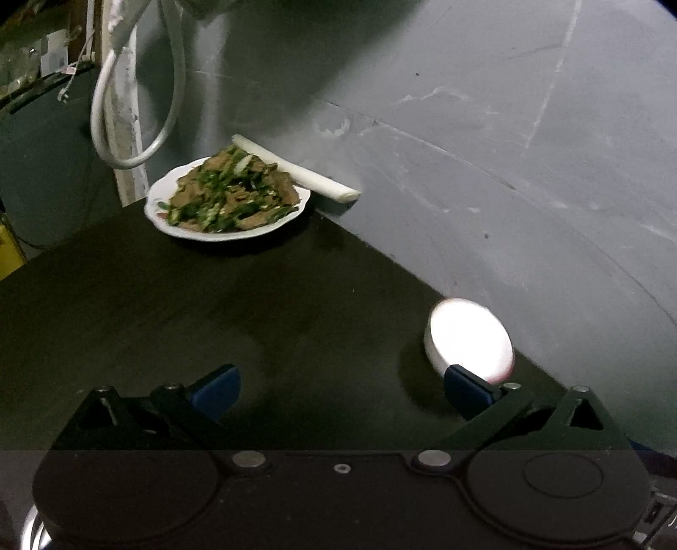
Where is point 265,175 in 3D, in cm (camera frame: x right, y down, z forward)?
(-8.3, -12.1, 32.8)

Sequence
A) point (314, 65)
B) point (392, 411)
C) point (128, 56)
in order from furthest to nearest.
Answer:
point (128, 56) > point (314, 65) > point (392, 411)

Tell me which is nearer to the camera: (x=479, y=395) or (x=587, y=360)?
(x=479, y=395)

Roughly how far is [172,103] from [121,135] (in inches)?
5.48

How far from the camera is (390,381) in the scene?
9.99 inches

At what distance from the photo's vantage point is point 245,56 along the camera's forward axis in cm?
34.0

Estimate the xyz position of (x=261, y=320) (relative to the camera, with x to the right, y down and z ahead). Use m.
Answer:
(-0.070, 0.032, 0.271)

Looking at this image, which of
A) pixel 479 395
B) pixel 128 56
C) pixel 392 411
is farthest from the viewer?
pixel 128 56

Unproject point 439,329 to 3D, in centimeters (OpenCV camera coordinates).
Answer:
(8.5, 3.8, 25.8)

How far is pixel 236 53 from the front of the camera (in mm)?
345

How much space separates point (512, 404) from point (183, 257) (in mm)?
317

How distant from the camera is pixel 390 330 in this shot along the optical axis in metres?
0.292

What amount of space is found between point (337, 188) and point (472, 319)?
0.204 m

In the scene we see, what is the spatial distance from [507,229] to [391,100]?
16.6cm

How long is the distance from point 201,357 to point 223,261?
0.368ft

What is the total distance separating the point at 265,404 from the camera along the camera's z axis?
0.220 m

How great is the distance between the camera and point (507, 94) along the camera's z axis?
196 millimetres

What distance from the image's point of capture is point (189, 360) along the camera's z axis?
230 millimetres

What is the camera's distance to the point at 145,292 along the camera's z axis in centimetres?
26.2

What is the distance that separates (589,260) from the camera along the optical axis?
21.4cm

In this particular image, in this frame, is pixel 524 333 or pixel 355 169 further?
pixel 355 169

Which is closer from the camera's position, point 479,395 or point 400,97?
point 479,395

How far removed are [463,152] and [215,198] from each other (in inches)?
9.66
